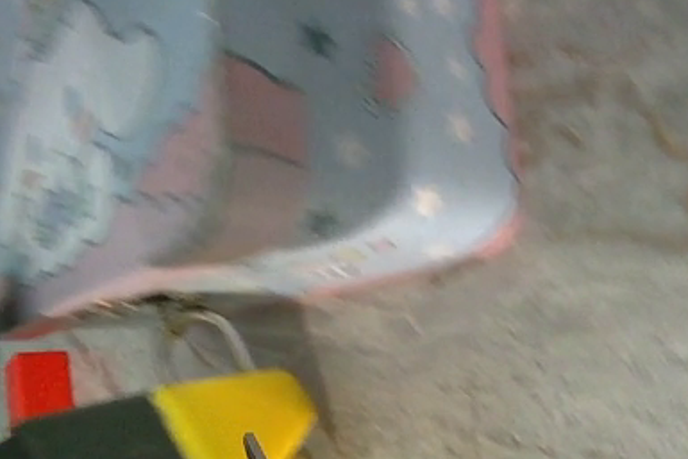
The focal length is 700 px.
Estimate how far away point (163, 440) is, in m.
0.158
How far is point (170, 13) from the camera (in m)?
0.116
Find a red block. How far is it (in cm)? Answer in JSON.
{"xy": [38, 377], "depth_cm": 39.1}
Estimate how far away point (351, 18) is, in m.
0.121
